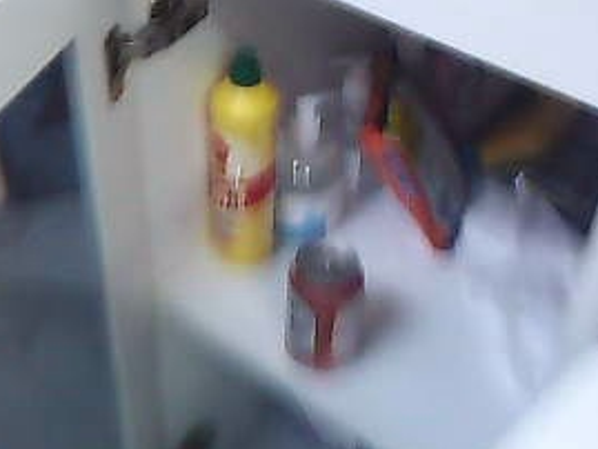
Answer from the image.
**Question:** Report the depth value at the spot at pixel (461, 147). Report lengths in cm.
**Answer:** 107.3cm

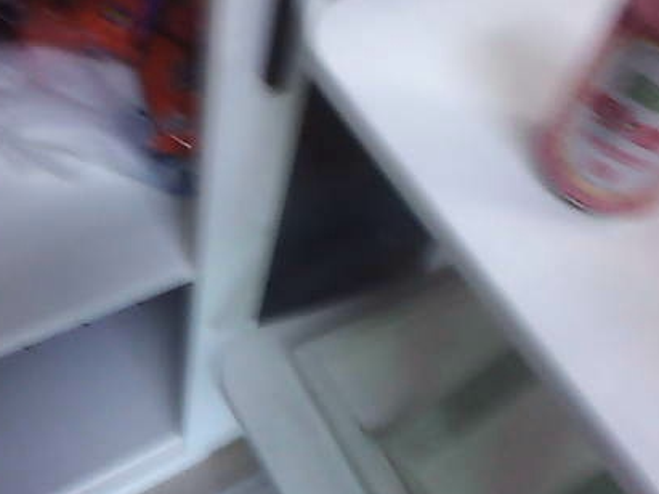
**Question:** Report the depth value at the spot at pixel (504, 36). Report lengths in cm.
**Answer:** 41.4cm

